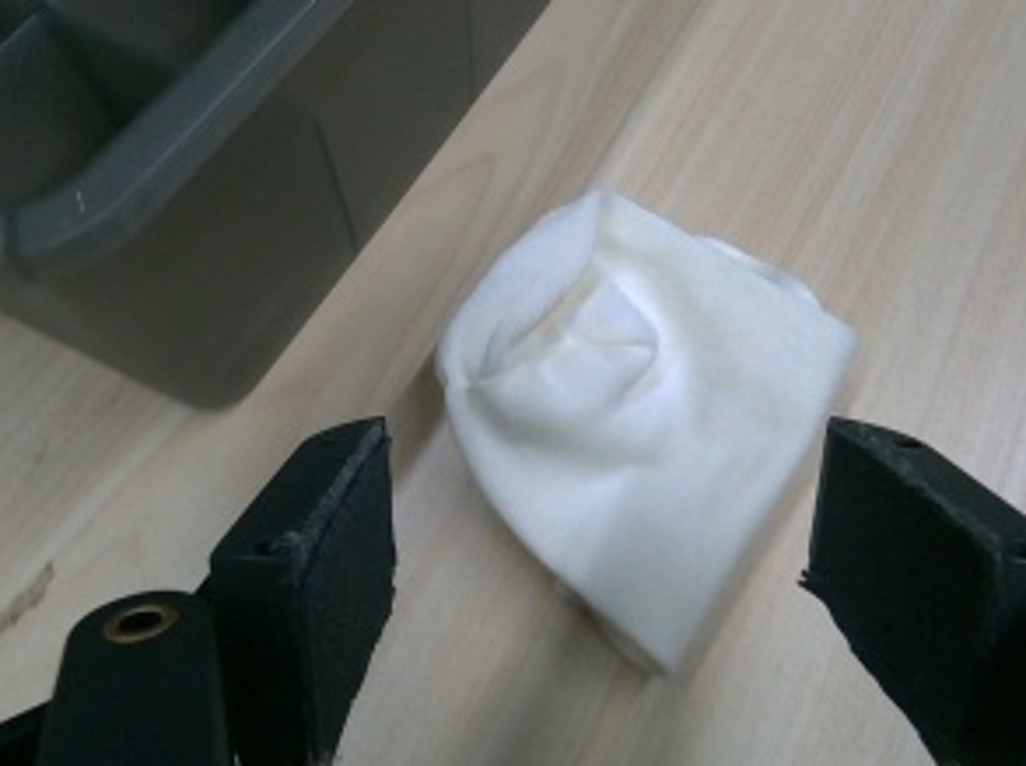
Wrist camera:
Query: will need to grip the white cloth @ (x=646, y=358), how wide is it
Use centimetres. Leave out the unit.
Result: 7.8
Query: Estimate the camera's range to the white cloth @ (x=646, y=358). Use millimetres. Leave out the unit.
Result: 161
